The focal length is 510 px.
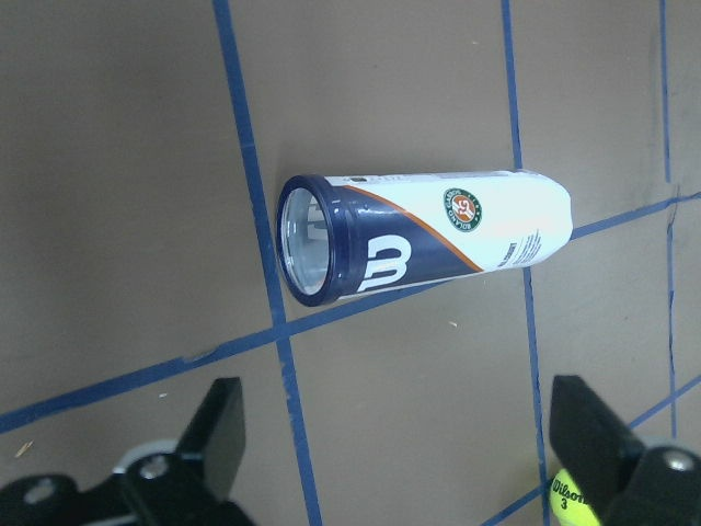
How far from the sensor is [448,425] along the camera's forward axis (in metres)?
0.43

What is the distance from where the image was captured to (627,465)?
0.348 feet

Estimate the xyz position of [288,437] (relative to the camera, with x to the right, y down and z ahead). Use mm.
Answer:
(-49, 121, 350)

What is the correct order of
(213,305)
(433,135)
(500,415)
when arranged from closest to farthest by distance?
(213,305) → (433,135) → (500,415)

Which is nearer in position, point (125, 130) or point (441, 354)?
point (125, 130)

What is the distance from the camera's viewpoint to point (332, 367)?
0.36 metres

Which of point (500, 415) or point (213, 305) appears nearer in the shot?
point (213, 305)

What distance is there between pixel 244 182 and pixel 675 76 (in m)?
0.51

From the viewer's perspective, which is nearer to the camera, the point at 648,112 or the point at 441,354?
the point at 441,354

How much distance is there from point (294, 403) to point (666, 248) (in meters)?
0.48

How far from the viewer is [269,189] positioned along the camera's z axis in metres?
0.33

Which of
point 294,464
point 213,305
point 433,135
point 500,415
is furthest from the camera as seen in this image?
point 500,415

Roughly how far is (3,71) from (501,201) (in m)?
0.29

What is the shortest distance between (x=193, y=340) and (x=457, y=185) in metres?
0.19

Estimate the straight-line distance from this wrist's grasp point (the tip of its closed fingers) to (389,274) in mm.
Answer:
141

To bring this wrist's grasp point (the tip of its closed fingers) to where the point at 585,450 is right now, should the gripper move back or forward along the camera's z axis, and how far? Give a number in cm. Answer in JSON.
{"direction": "back", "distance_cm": 3.8}

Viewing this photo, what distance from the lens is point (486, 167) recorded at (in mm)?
426

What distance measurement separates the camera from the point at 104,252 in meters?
0.28

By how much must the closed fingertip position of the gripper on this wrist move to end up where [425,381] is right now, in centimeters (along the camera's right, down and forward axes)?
(4.2, 5.8, 25.3)

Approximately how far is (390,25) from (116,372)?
0.29 m

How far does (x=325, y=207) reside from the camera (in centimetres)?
27.3

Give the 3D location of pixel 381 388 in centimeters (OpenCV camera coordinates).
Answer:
(1.7, 9.7, 38.9)

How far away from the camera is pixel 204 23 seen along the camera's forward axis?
29.8 centimetres

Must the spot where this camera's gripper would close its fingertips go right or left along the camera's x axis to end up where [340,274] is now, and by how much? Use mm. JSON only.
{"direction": "left", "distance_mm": 22}

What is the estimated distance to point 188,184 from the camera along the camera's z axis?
0.30 m

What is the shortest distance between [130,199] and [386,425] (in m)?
0.24

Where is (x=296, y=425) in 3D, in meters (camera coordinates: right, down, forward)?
(-0.044, 0.113, 0.353)
